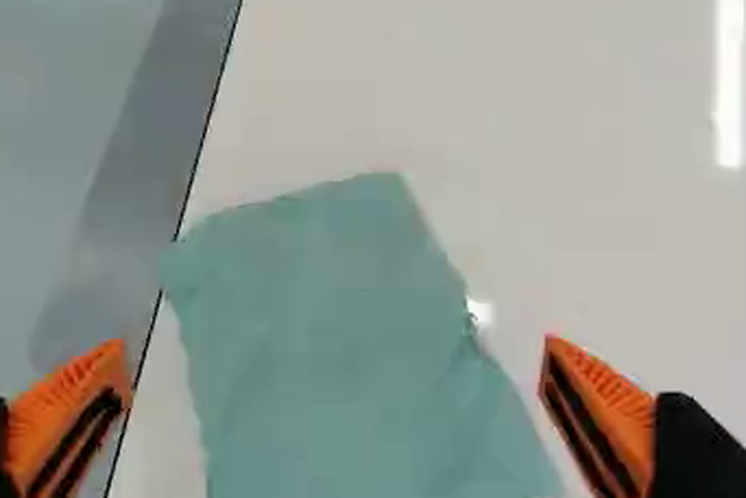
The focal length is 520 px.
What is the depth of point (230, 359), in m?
0.300
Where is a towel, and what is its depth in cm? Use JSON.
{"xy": [339, 402], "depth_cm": 28.5}
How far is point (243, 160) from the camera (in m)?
0.349
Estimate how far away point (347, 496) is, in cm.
26.7
